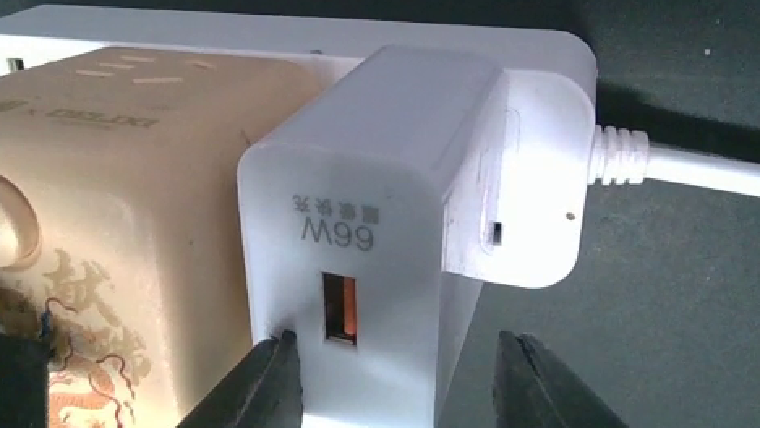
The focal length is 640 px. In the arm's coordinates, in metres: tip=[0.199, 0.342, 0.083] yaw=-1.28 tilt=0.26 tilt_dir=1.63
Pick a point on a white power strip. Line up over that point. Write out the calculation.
White power strip: pixel (551, 67)
Spot straight below the gripper: (399, 367)
Error right in the image: about 0.018 m
Error up in the image: about 0.036 m
Image right, in the arm's axes = (cos(yaw), sin(yaw)) = (cos(-1.28), sin(-1.28)) = (0.287, -0.958)
Image up, in the arm's axes = (-sin(yaw), cos(yaw)) = (0.958, 0.287)
Move = error right * image right + error up * image up = 0.018 * (0.287, -0.958) + 0.036 * (0.958, 0.287) = (0.040, -0.007) m
New position = tip + move = (0.199, 0.342) + (0.040, -0.007) = (0.239, 0.335) m
Length of the move = sqrt(0.040^2 + (-0.007)^2) = 0.041 m
Already lined up (within 0.02 m)? 0.041 >= 0.02, so no
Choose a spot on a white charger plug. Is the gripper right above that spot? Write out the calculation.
White charger plug: pixel (371, 193)
Spot straight below the gripper: (399, 367)
Error right in the image: about 0.000 m
Error up in the image: about 0.034 m
Image right, in the arm's axes = (cos(yaw), sin(yaw)) = (cos(-1.28), sin(-1.28)) = (0.287, -0.958)
Image up, in the arm's axes = (-sin(yaw), cos(yaw)) = (0.958, 0.287)
Move = error right * image right + error up * image up = 0.000 * (0.287, -0.958) + 0.034 * (0.958, 0.287) = (0.033, 0.010) m
New position = tip + move = (0.199, 0.342) + (0.033, 0.010) = (0.232, 0.352) m
Length of the move = sqrt(0.033^2 + 0.010^2) = 0.034 m
Lined up (within 0.02 m)? 0.034 >= 0.02, so no
